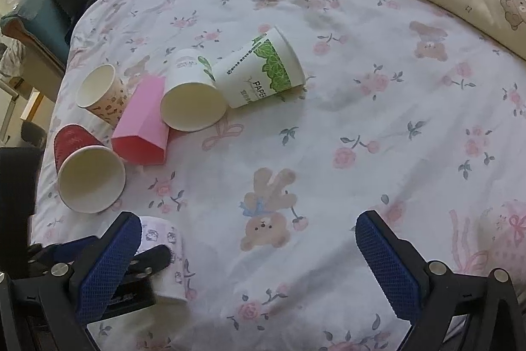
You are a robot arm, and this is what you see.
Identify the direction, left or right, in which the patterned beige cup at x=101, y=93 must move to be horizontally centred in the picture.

right

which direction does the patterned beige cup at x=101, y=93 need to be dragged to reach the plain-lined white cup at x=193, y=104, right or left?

right

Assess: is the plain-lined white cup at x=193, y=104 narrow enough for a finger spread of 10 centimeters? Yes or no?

yes

